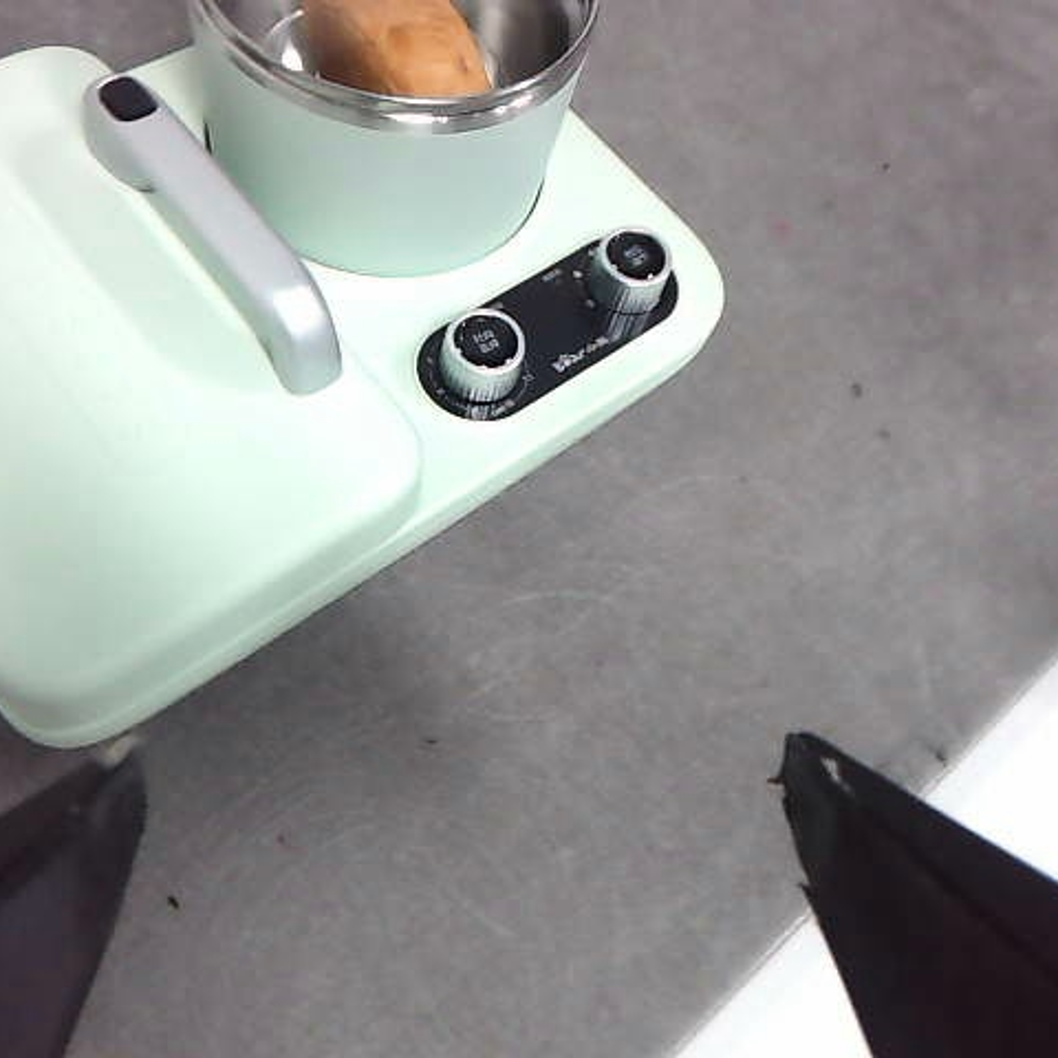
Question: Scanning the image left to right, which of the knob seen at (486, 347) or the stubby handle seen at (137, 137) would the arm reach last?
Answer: The knob.

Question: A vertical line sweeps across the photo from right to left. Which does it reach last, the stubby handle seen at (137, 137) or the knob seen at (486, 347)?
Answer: The stubby handle.

